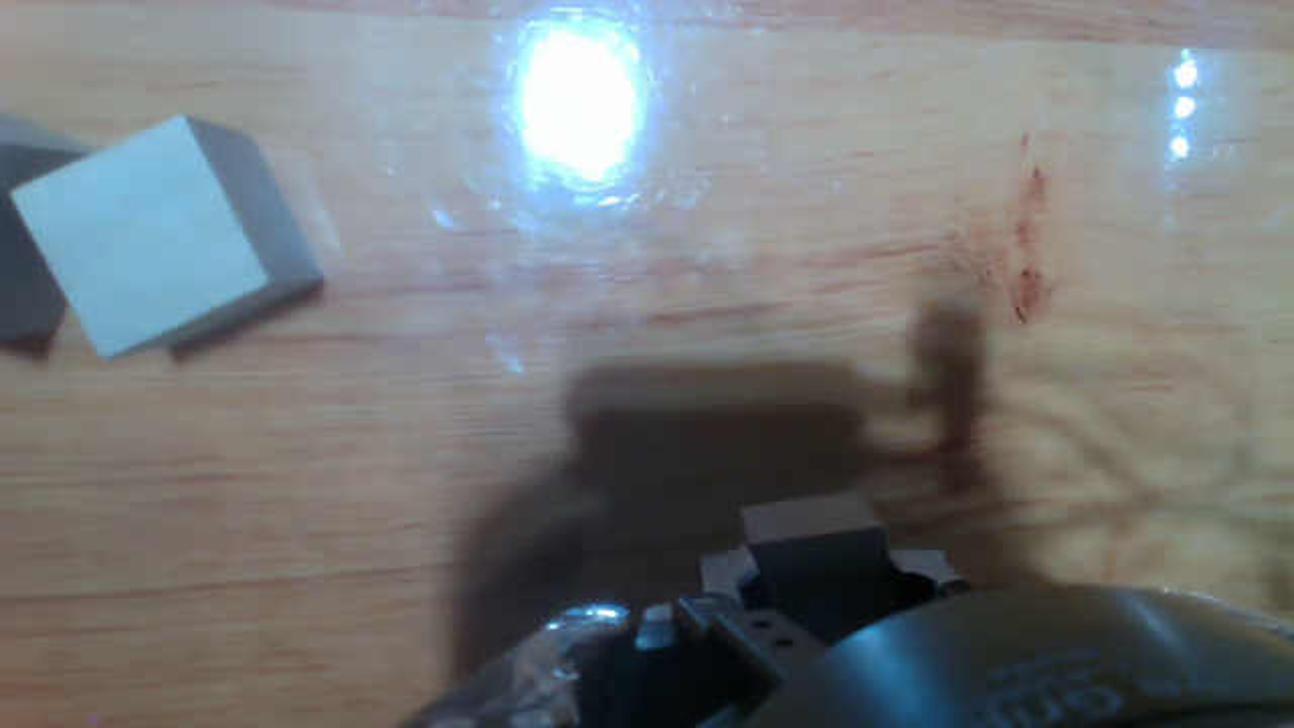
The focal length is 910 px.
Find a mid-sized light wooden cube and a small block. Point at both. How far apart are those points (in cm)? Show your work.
Mid-sized light wooden cube: pixel (152, 231), depth ≈ 24.1 cm
Small block: pixel (817, 544), depth ≈ 16.0 cm
Difference in the image plane ≈ 17.4 cm
Depth difference = 24.1 - 16.0 = 8.1 cm
Straight-line distance = √(difference in the image plane² + depth difference²) = √(17.4² + 8.1²) = 19.2 cm
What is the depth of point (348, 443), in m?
0.301
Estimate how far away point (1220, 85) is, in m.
0.307
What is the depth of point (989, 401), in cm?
31.6
